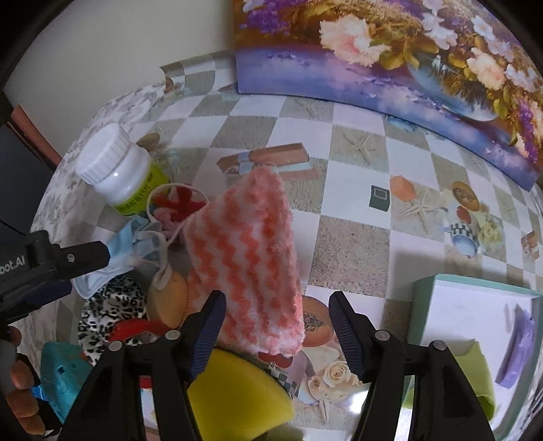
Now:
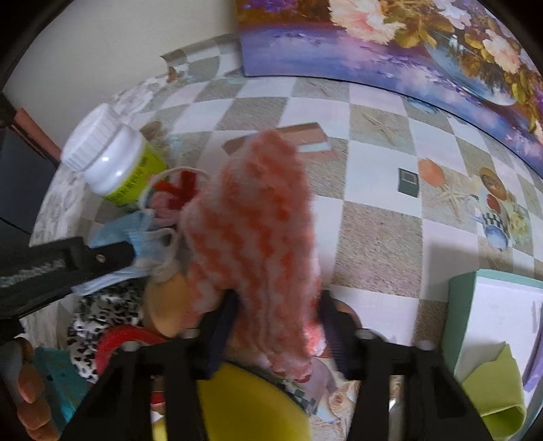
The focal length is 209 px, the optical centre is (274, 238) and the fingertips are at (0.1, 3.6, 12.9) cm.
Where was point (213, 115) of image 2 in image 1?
[209, 132]
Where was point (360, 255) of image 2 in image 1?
[333, 261]
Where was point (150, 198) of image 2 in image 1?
[154, 211]
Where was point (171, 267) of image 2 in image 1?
[174, 270]
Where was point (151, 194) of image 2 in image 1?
[154, 206]
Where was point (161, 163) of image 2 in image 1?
[164, 178]
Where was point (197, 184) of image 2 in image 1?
[194, 200]
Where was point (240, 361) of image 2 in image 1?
[232, 351]
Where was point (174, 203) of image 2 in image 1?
[176, 216]
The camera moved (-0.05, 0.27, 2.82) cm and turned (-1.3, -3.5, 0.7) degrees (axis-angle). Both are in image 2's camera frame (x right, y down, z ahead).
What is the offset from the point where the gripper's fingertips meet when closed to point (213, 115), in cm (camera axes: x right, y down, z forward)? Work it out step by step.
Match in image 1: (209, 132)
Lens distortion: too large to triangulate
Depth by eye ≈ 19.6 cm
Right of the camera ≈ -6.8 cm
Down from the camera ≈ -13.7 cm
From the fingertips = (right, down, depth) - fingertips = (-6.8, -13.7, 19.6) - (0.1, 3.6, 12.9) = (-6.9, -17.3, 6.7) cm
Between the fingers? no
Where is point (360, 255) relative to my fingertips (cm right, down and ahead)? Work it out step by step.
Match in image 1: (333, 261)
Lens distortion: too large to triangulate
Depth by eye ≈ 12.9 cm
Right of the camera ≈ 5.7 cm
Down from the camera ≈ 1.1 cm
From the fingertips = (right, down, depth) - fingertips = (5.7, 1.1, 12.9) - (0.1, 3.6, 12.9) = (5.6, -2.5, 0.0) cm
Between the fingers? no
